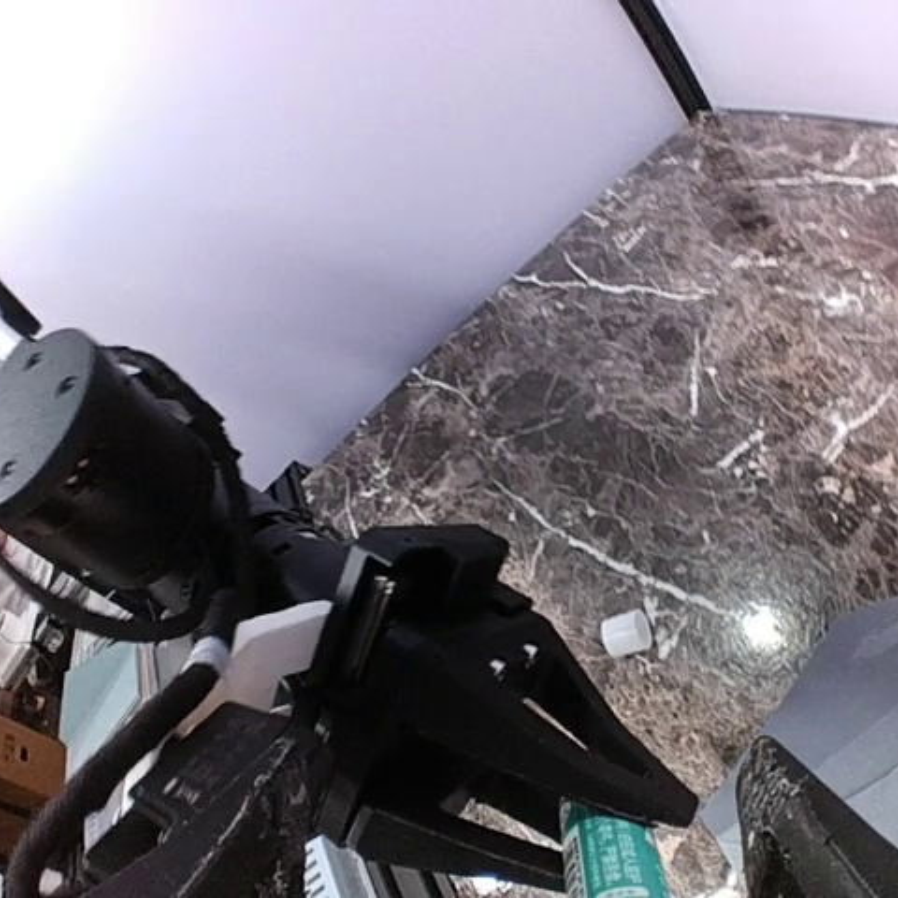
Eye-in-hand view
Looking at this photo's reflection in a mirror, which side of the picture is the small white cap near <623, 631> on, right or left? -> Left.
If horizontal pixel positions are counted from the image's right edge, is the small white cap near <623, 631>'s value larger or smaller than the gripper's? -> Smaller.
